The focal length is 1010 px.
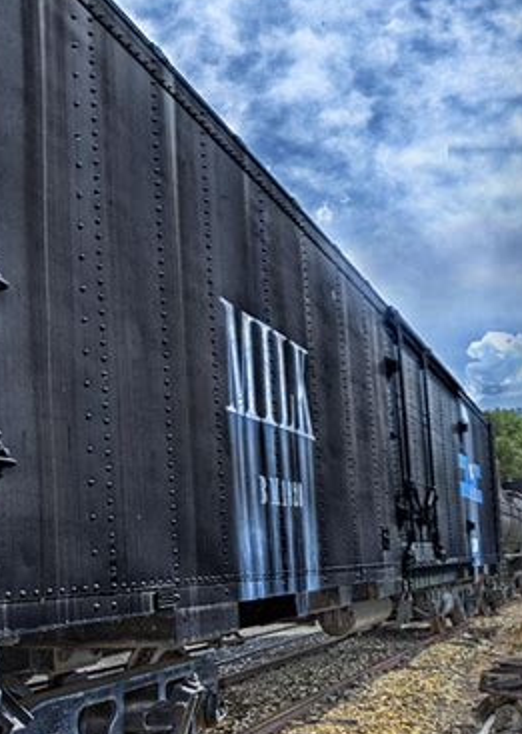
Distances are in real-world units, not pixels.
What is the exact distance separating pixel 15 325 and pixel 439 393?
1106 centimetres

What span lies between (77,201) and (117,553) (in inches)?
67.6

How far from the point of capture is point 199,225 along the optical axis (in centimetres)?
631

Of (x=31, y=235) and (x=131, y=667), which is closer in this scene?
(x=31, y=235)

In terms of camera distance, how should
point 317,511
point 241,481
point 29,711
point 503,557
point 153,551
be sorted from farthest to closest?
point 503,557
point 317,511
point 241,481
point 153,551
point 29,711

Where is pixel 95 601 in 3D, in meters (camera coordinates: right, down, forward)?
(-0.76, 1.07, 4.64)

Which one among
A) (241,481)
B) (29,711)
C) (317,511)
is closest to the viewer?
(29,711)

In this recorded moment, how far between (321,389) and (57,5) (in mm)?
4325

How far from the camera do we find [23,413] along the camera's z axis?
427 cm

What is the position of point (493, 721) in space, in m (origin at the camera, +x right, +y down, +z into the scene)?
(1.87, 2.87, 8.51)

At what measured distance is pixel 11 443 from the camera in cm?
416

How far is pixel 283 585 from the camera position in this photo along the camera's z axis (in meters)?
7.02

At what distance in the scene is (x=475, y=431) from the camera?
62.2 ft

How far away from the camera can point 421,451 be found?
12.6 metres

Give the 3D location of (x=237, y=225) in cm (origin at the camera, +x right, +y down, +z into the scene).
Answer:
(-17, -98, 698)

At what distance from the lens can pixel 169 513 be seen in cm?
547

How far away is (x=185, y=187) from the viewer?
20.3 ft

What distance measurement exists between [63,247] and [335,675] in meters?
7.86

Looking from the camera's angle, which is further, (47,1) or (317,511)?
(317,511)

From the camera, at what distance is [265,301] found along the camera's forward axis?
733cm

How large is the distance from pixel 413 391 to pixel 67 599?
8594mm

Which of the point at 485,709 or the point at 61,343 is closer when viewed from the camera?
the point at 61,343

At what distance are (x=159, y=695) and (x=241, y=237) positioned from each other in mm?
3082
